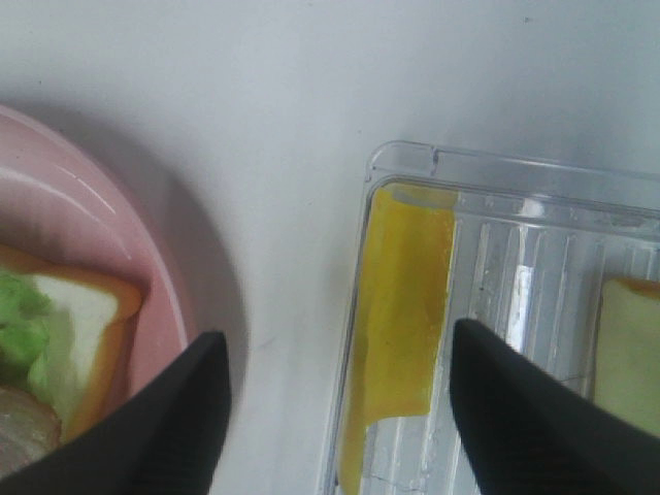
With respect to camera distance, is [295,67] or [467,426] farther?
[295,67]

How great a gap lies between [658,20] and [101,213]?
0.22 m

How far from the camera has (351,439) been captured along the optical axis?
155 mm

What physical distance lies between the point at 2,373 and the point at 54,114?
100mm

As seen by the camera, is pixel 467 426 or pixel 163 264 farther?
pixel 163 264

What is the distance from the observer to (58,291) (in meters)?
0.19

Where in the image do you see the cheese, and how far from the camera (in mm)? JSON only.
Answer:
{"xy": [397, 299], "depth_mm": 190}

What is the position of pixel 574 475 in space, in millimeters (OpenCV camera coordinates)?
(31, 31, 65)

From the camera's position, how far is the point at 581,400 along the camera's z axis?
0.271ft

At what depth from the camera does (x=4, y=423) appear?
17.2 centimetres

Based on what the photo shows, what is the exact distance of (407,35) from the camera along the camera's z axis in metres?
0.20

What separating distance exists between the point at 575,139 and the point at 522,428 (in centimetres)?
14.7

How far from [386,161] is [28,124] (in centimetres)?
12.3

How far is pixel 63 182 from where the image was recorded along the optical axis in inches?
7.86

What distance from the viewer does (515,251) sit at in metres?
0.20

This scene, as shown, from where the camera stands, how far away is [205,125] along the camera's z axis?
0.20 meters

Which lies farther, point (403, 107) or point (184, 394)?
point (403, 107)

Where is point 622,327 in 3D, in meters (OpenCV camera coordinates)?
(0.102, 0.035, 0.183)
